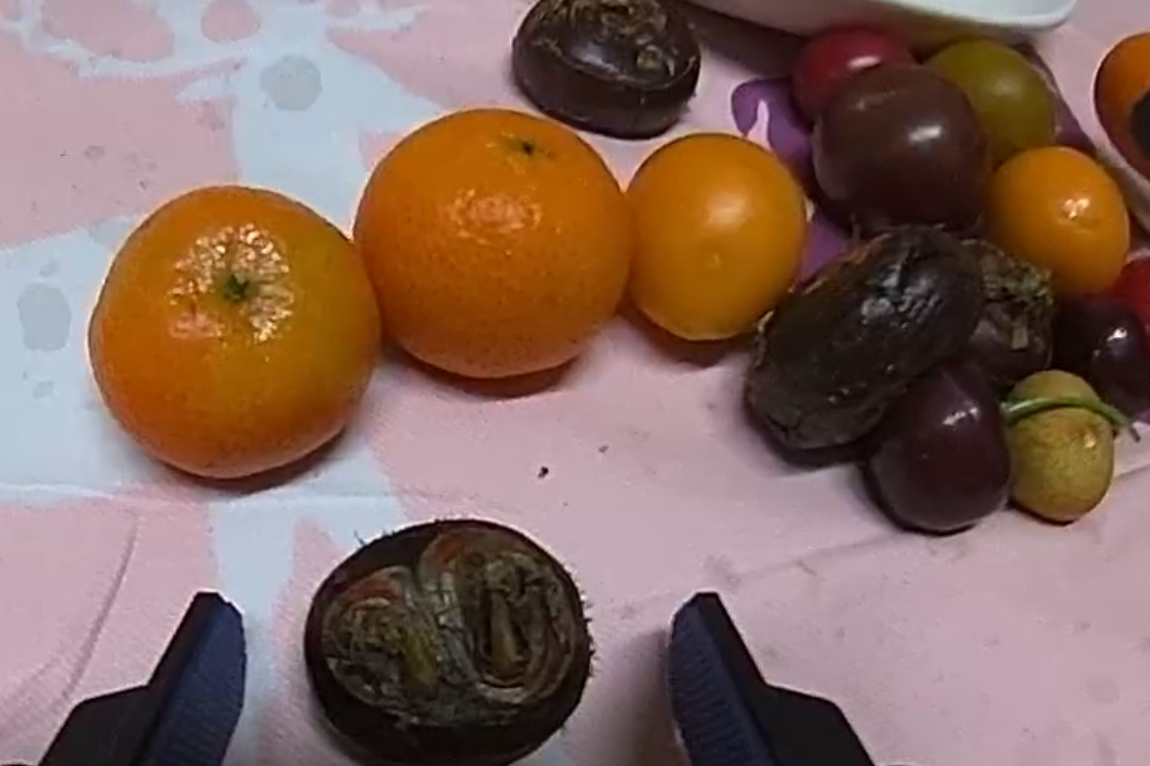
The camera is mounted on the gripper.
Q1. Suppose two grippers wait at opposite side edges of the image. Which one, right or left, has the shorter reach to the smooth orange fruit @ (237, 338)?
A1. left

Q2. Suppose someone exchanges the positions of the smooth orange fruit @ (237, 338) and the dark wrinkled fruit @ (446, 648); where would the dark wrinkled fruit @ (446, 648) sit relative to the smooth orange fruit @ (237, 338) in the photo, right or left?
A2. left

